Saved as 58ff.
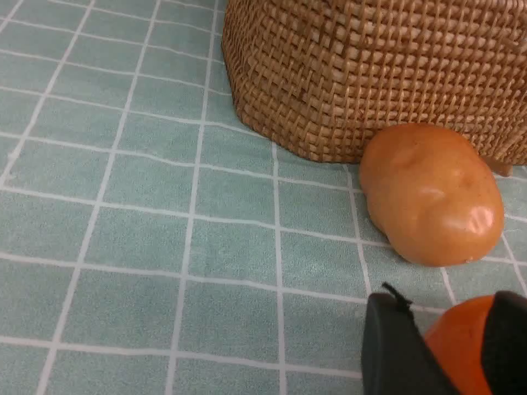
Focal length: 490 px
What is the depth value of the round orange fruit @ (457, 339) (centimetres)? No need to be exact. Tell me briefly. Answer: Roughly 19 cm.
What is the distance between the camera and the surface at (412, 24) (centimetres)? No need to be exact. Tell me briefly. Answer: Around 27 cm.
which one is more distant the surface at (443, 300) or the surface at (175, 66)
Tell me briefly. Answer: My answer is the surface at (175, 66).
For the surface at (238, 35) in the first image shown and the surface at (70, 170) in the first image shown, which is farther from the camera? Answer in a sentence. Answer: The surface at (238, 35) in the first image shown is deeper.
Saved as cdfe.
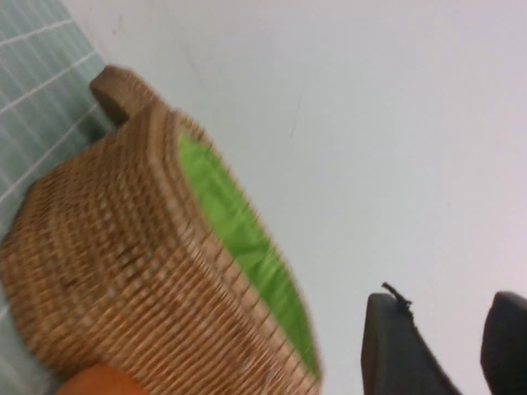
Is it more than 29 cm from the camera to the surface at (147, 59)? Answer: yes
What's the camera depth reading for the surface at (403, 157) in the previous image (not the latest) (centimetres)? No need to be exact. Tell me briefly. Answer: Approximately 26 cm.
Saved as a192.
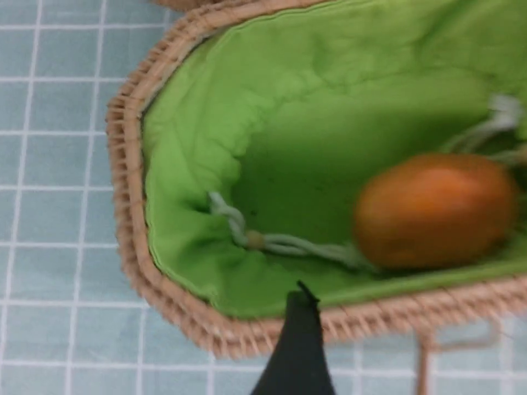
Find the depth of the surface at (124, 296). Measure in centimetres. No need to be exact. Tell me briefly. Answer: Depth: 34 cm.
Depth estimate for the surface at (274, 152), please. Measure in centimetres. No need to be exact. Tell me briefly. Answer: 34 cm from the camera.
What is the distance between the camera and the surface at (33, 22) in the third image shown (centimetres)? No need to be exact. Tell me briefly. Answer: Close to 38 cm.
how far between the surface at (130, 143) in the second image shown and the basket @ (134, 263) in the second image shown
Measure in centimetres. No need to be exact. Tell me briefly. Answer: Approximately 10 cm.
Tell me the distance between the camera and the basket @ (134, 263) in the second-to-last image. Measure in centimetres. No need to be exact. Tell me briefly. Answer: Roughly 30 cm from the viewpoint.
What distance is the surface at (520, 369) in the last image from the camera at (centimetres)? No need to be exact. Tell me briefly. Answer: The depth is 33 cm.
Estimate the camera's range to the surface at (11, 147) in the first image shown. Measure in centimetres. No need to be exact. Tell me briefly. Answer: Estimated at 27 cm.
